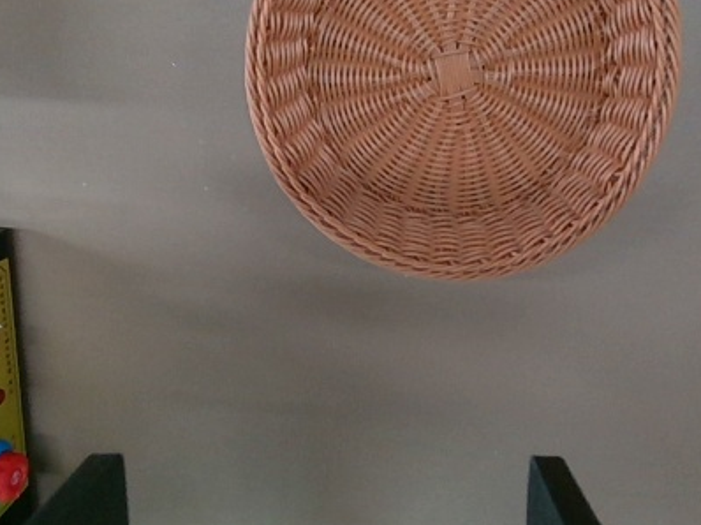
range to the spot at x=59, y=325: 62.2 centimeters.
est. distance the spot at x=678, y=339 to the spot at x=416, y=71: 30.6 centimeters.
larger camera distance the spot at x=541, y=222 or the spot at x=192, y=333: The spot at x=192, y=333.
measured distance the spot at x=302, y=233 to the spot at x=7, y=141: 25.4 centimeters.
